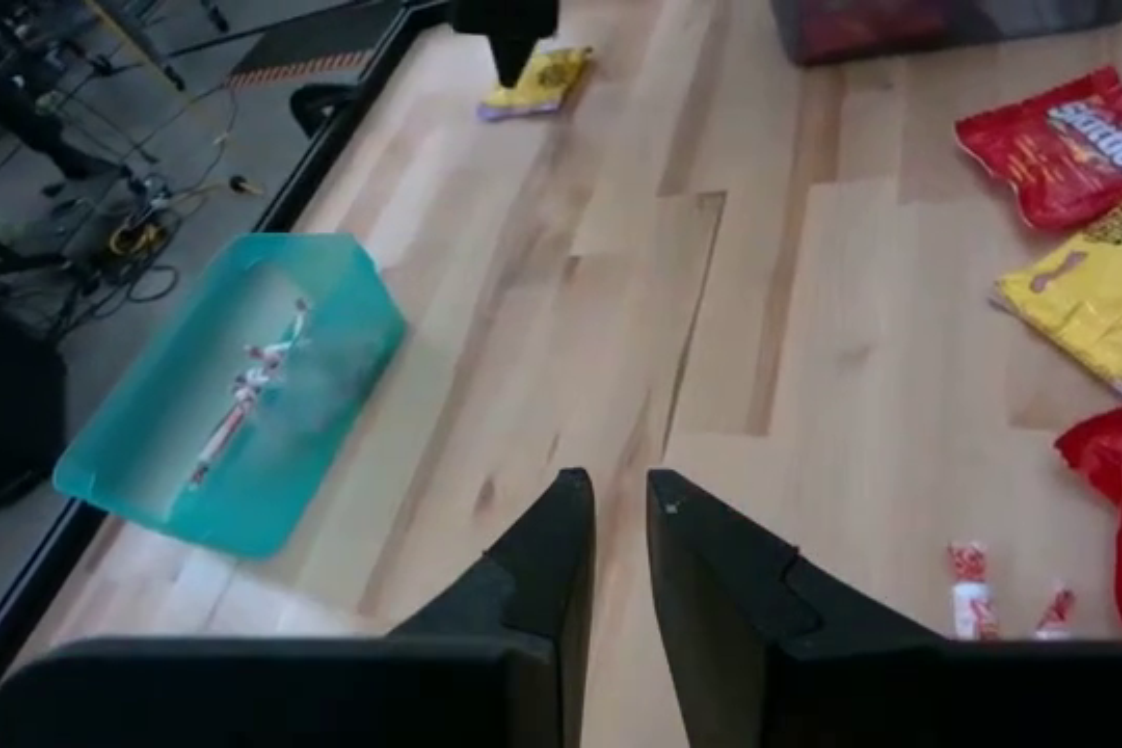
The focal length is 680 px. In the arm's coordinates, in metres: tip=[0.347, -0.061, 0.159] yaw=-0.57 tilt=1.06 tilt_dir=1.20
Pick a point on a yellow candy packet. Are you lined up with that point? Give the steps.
Yellow candy packet: at (1118, 291)
Going straight down, the gripper lands at: (749, 718)
Gap right in the image ≈ 0.161 m
Gap up in the image ≈ 0.126 m
Image right, in the arm's axes = (cos(yaw), sin(yaw)) = (cos(-0.57), sin(-0.57)) = (0.842, -0.540)
Image up, in the arm's axes = (-sin(yaw), cos(yaw)) = (0.540, 0.842)
Move = gap right * image right + gap up * image up = 0.161 * (0.842, -0.540) + 0.126 * (0.540, 0.842) = (0.204, 0.019) m
New position = tip + move = (0.347, -0.061) + (0.204, 0.019) = (0.551, -0.042) m
Length of the move = sqrt(0.204^2 + 0.019^2) = 0.205 m
Lined up (within 0.02 m)? 0.205 >= 0.02, so no
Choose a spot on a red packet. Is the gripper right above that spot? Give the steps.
Red packet: at (1081, 146)
Going straight down, the gripper lands at: (749, 718)
Gap right in the image ≈ 0.186 m
Gap up in the image ≈ 0.213 m
Image right, in the arm's axes = (cos(yaw), sin(yaw)) = (cos(-0.57), sin(-0.57)) = (0.842, -0.540)
Image up, in the arm's axes = (-sin(yaw), cos(yaw)) = (0.540, 0.842)
Move = gap right * image right + gap up * image up = 0.186 * (0.842, -0.540) + 0.213 * (0.540, 0.842) = (0.272, 0.079) m
New position = tip + move = (0.347, -0.061) + (0.272, 0.079) = (0.619, 0.018) m
Length of the move = sqrt(0.272^2 + 0.079^2) = 0.283 m
Lined up (within 0.02 m)? 0.283 >= 0.02, so no
